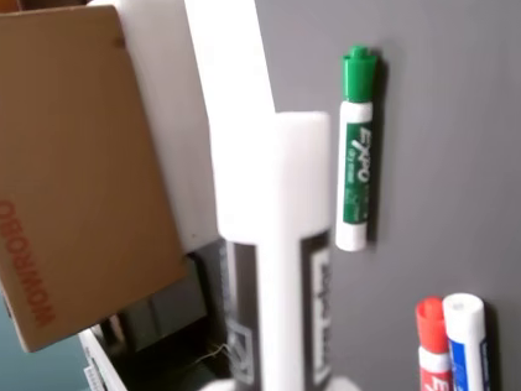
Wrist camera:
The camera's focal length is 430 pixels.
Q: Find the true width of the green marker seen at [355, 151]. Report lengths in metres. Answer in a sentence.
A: The green marker seen at [355, 151] has a width of 0.017 m.
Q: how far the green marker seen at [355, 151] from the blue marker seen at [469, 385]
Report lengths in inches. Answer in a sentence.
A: Between the green marker seen at [355, 151] and the blue marker seen at [469, 385], the distance is 5.2 in.
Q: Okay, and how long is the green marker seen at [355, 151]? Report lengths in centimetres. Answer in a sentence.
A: A ruler laid along the green marker seen at [355, 151] would read about 12.1 cm.
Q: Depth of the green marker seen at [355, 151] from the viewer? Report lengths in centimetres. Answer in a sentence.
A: The range from the camera to the green marker seen at [355, 151] is 23.9 cm.
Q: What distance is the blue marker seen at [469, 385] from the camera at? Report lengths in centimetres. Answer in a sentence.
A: The camera sees the blue marker seen at [469, 385] at a depth of 21.7 cm.
